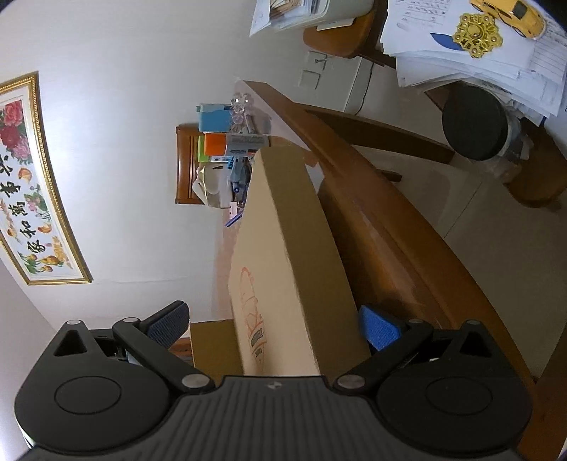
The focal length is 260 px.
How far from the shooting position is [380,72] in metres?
1.046

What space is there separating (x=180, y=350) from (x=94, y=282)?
1200 millimetres

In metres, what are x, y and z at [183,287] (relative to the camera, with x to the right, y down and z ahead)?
(-0.699, 0.339, 1.934)

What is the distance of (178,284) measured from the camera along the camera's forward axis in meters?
1.890

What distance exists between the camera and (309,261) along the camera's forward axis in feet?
0.478

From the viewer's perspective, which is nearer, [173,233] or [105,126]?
[105,126]

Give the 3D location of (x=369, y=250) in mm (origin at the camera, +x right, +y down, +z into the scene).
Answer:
(63, 5, 168)

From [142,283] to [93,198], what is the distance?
0.818 metres

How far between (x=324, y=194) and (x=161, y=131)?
1.103 metres

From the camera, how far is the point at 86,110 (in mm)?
843

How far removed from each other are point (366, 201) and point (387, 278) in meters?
0.064

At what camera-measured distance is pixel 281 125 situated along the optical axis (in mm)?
307

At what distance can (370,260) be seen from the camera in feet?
0.546

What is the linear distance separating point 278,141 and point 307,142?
0.066 meters

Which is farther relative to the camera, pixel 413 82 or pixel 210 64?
pixel 210 64

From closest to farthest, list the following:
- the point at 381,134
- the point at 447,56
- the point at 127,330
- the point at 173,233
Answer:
the point at 127,330 → the point at 447,56 → the point at 381,134 → the point at 173,233

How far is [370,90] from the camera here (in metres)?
1.140

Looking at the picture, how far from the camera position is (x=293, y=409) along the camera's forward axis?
0.048 metres

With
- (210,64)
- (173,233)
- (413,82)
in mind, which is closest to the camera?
(413,82)

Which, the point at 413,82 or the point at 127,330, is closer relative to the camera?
the point at 127,330

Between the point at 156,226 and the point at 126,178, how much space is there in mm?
360

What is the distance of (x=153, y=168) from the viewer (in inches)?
46.23

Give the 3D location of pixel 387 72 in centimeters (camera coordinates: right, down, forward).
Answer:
(55.5, -83.2, 100.5)
